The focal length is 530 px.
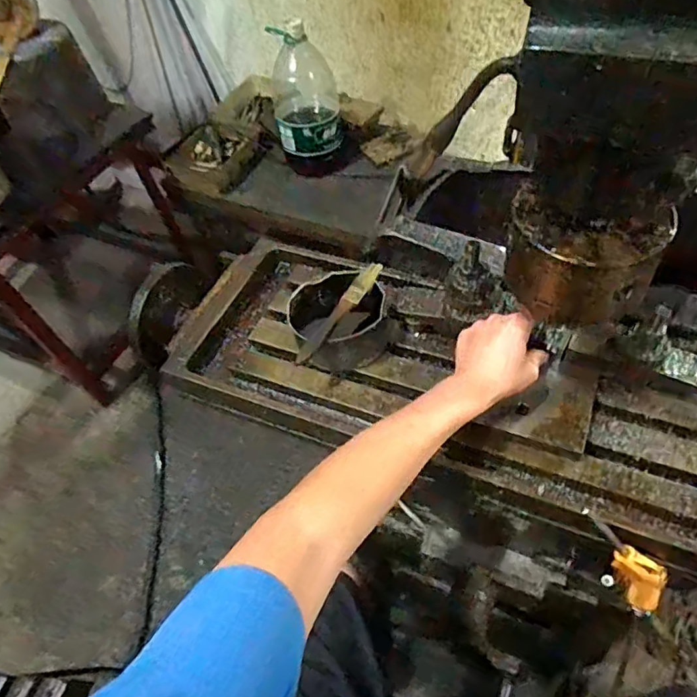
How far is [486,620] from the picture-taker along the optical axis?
593 millimetres

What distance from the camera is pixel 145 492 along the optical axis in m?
1.599

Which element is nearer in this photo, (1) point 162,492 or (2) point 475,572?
(2) point 475,572

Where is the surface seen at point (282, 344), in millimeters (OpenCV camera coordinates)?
(-77, -4, 632)

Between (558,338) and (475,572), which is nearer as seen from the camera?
(558,338)

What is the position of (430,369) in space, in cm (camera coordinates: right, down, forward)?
(9.5, 2.5, 59.8)

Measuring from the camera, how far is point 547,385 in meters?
0.534

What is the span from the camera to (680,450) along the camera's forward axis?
19.36 inches

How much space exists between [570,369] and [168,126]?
213.1 cm

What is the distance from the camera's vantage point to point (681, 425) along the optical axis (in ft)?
1.688

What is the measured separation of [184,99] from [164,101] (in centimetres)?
8.4

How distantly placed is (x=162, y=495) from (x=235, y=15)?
1584 millimetres

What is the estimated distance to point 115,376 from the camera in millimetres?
1818

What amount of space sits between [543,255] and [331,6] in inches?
62.08

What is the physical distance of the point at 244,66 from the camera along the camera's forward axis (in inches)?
76.50

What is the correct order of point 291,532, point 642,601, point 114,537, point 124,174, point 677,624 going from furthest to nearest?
point 124,174 → point 114,537 → point 677,624 → point 642,601 → point 291,532

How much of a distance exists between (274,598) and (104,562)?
1488mm

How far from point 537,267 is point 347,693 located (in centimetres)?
52.5

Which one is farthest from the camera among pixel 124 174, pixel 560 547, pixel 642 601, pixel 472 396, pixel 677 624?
pixel 124 174

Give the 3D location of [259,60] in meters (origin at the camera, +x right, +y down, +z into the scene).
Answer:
(-0.302, -0.997, 1.889)

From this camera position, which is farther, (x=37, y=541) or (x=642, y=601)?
(x=37, y=541)

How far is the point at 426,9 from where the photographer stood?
150.3 cm

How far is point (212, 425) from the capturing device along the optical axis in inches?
63.14
